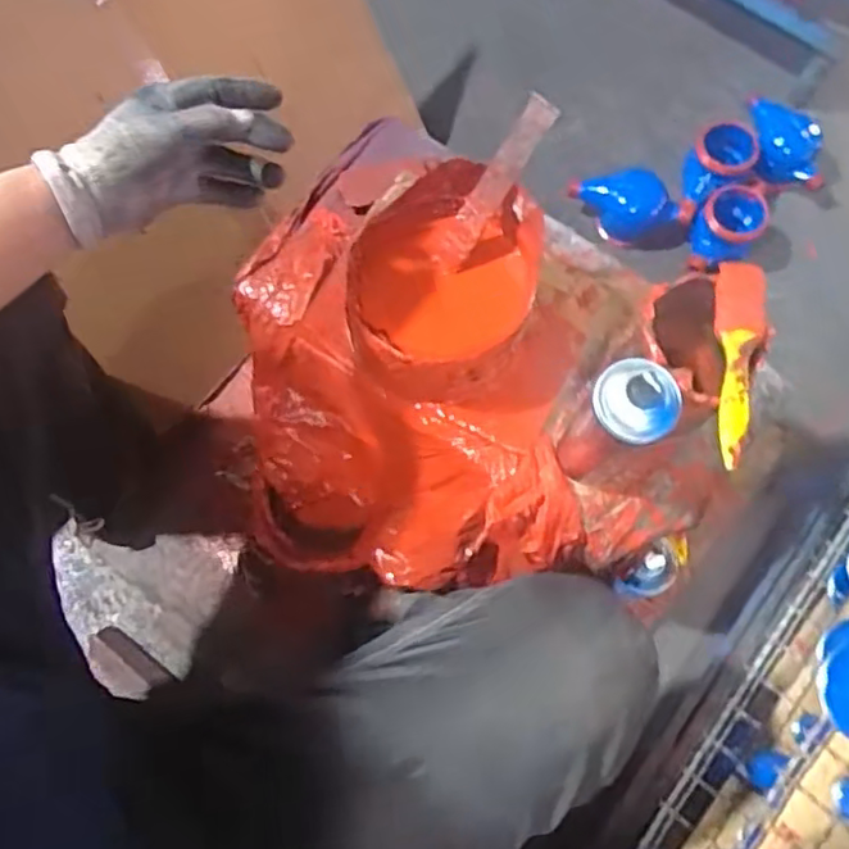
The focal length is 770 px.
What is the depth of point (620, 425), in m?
0.602
